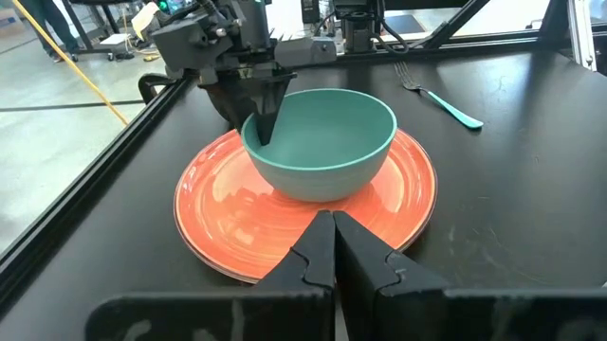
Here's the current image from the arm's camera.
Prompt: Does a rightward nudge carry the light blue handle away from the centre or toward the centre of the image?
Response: away from the centre

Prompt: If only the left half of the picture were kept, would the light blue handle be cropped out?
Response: yes

